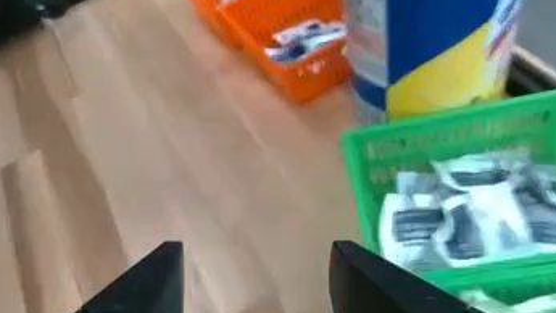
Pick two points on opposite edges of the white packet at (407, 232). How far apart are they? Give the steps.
Real size ≈ 3.1 cm
Endpoints: (379, 232), (432, 232)
Apparent size = 432 - 379 = 53 px
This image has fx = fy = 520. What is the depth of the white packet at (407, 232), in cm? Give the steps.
Depth = focal length · real size / apparent size = 520 · 3.1 / 53 = 30.4 cm
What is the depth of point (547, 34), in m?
1.645
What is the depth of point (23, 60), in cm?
60.8
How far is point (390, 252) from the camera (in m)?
0.303
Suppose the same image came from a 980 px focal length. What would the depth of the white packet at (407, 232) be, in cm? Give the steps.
Depth = focal length · real size / apparent size = 980 · 3.1 / 53 = 57.3 cm
